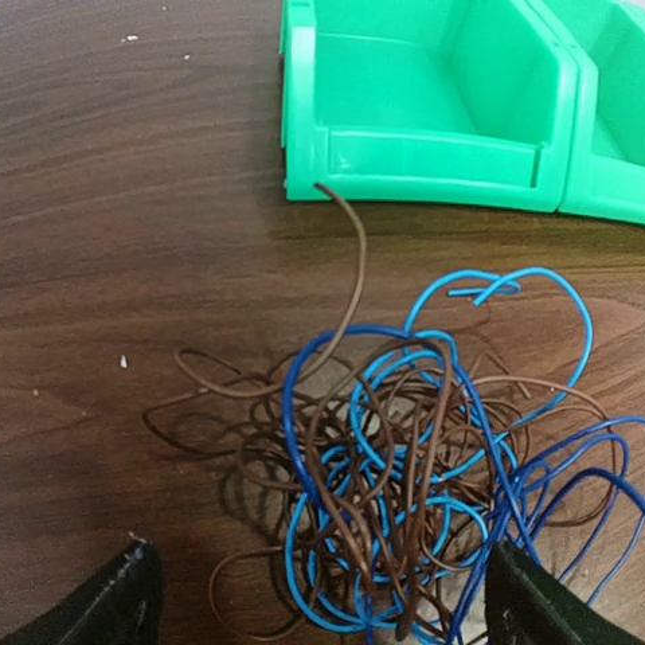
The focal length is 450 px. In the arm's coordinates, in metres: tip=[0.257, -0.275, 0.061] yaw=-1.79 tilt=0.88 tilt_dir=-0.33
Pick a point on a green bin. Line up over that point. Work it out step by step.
Green bin: pixel (419, 100)
Spot straight below the gripper: (304, 561)
Error right in the image ≈ 0.061 m
Error up in the image ≈ 0.233 m
Image right, in the arm's axes = (cos(yaw), sin(yaw)) = (cos(-1.79), sin(-1.79)) = (-0.217, -0.976)
Image up, in the arm's axes = (-sin(yaw), cos(yaw)) = (0.976, -0.217)
Move = error right × image right + error up × image up = 0.061 × (-0.217, -0.976) + 0.233 × (0.976, -0.217) = (0.214, -0.110) m
Target = tip + move = (0.257, -0.275) + (0.214, -0.110) = (0.471, -0.385) m
Length of the move = √(0.214² + (-0.110)²) = 0.241 m
Already lined up (within 0.02 m)? 0.241 ≥ 0.02, so no
